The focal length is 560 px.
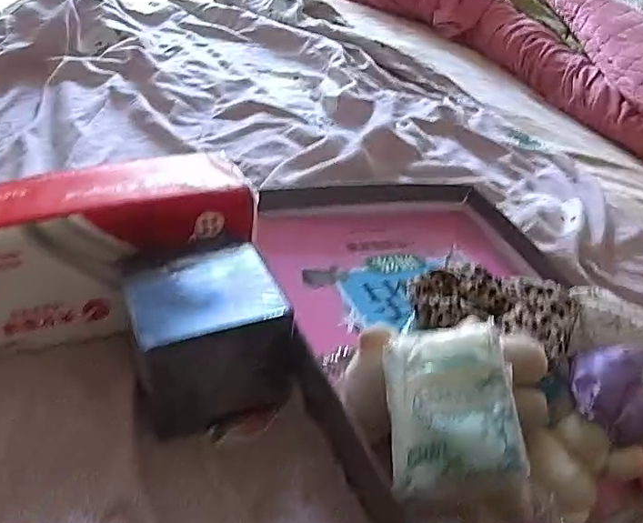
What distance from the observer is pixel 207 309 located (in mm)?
261

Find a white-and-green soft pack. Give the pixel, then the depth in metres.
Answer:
(458, 412), 0.224 metres

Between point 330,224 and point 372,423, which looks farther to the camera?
point 330,224

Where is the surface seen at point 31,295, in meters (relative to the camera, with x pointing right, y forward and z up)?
(-0.157, 0.276, -0.013)

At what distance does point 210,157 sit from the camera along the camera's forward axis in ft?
1.129

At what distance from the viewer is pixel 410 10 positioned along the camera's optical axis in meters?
1.182

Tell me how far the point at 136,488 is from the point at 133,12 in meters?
0.806

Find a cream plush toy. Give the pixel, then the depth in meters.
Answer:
[567, 467], 0.252 meters

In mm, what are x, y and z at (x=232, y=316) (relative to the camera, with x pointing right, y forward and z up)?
(-42, 259, -25)

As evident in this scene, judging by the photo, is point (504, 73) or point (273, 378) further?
point (504, 73)

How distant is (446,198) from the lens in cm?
48.6

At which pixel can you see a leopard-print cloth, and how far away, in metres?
(495, 294), 0.326 metres

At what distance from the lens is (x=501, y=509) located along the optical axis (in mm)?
219

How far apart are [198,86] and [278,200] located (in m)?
0.300

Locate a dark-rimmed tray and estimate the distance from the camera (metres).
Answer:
[422, 196], 0.475 metres

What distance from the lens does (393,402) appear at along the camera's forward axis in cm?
23.4

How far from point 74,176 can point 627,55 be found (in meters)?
1.053

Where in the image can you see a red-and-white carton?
(76, 257)

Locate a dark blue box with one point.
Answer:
(208, 339)

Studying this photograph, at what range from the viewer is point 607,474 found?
0.250 m

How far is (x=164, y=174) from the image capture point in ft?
1.049

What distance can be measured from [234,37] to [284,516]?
754mm

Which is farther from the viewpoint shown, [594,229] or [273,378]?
[594,229]
